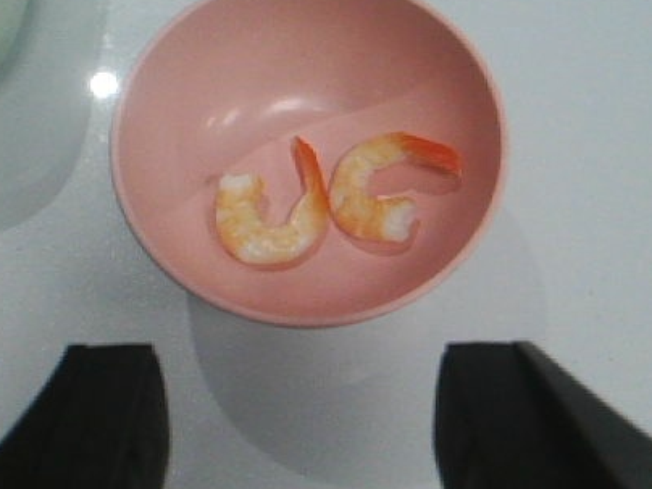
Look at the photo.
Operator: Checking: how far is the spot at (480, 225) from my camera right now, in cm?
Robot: 26
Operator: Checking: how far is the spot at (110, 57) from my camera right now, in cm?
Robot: 35
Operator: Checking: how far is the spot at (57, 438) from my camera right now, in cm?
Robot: 9
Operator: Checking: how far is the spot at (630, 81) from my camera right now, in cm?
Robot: 35
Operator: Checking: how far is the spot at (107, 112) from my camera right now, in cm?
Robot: 34
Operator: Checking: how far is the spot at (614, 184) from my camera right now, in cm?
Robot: 33
